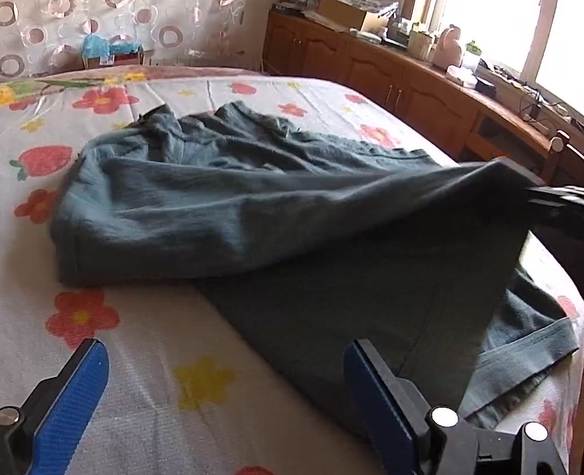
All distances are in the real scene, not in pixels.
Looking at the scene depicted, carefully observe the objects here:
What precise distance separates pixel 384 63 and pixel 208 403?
5.196ft

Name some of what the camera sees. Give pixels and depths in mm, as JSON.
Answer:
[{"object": "flowered sheet", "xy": [143, 424], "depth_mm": 107}]

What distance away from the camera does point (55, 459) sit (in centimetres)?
6.6

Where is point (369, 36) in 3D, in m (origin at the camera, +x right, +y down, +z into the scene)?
(0.412, -0.957, 1.494)

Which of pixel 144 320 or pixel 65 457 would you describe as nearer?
pixel 65 457

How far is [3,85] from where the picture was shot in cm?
82.0

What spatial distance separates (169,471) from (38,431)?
0.052m

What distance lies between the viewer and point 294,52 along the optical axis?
5.896 feet

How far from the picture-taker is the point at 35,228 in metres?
0.159

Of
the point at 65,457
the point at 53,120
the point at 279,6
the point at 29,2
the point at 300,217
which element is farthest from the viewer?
the point at 279,6

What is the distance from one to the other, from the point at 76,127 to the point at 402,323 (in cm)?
27.8

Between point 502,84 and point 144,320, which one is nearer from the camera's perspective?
point 144,320

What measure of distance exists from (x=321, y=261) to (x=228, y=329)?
56 millimetres

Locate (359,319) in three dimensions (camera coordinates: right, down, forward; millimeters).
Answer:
(31, 36, 157)

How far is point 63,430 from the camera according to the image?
73mm

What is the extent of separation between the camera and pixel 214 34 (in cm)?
175.1

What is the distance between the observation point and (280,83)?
42.2 cm

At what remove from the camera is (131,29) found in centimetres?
148.5
